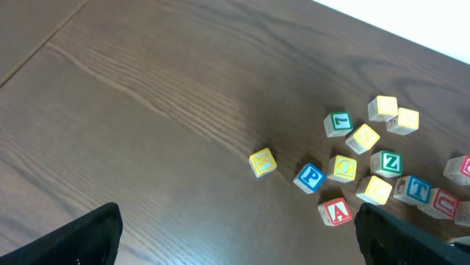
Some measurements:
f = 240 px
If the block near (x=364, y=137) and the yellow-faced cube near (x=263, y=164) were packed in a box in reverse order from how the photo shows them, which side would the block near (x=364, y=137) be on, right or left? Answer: left
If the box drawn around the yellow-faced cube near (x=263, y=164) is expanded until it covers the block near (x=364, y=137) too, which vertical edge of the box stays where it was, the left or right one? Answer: left
